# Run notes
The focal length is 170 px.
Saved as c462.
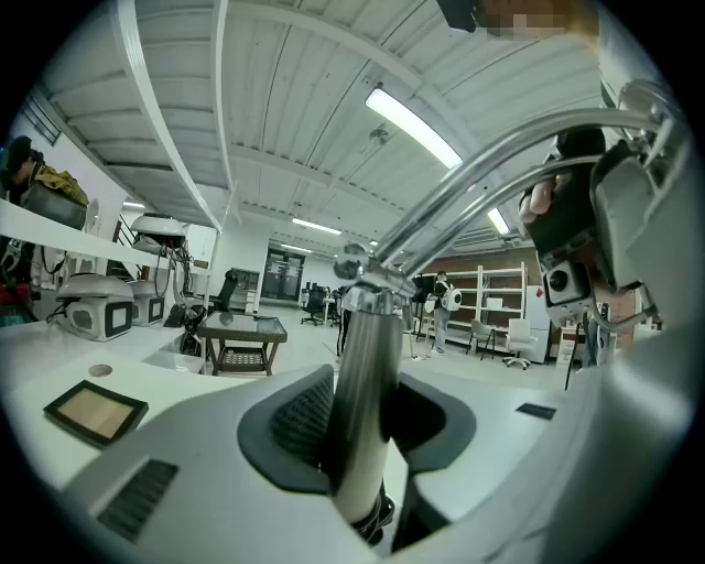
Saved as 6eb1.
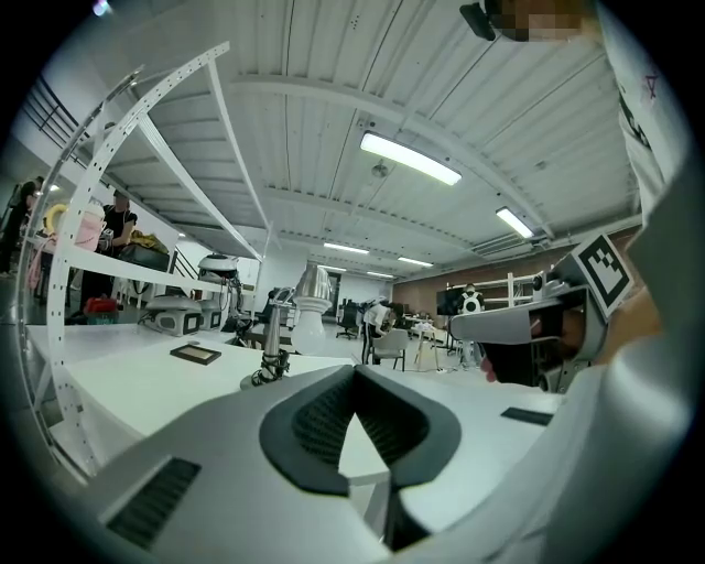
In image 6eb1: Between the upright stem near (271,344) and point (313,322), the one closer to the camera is point (313,322).
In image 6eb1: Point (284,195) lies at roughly 2.62 m from the camera.
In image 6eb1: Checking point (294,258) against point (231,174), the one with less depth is point (231,174).
